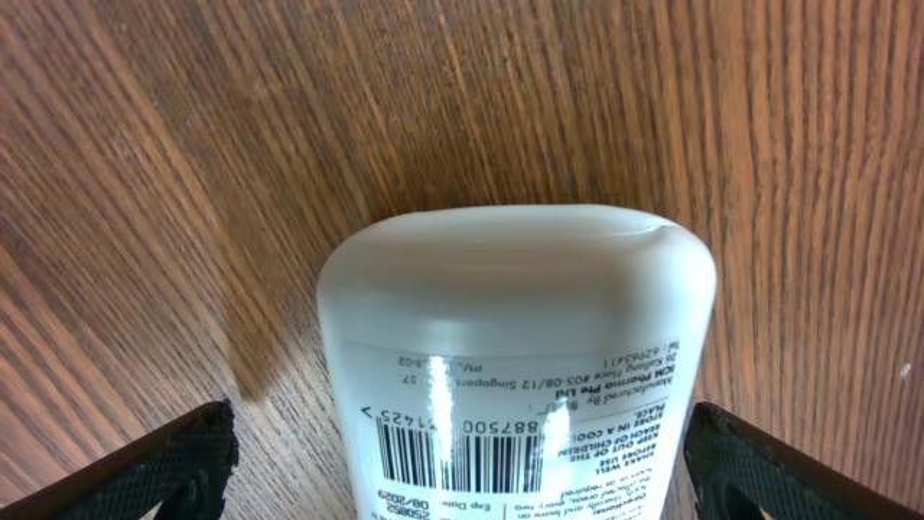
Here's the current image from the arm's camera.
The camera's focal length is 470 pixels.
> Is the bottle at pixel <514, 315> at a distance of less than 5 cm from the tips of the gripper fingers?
Yes.
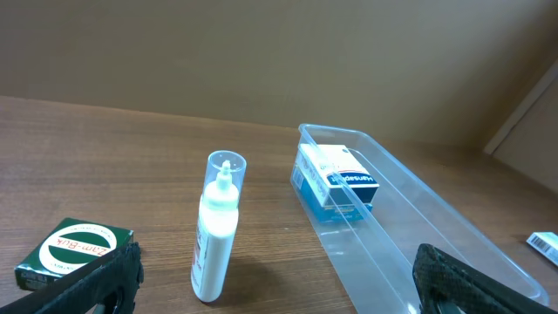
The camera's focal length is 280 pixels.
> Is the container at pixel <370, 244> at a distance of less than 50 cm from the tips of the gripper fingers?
Yes.
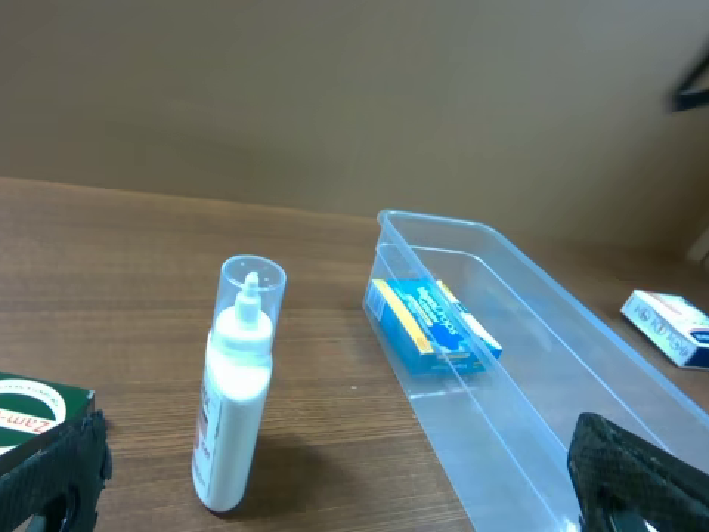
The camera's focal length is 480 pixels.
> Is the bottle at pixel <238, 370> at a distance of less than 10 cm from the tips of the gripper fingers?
No.
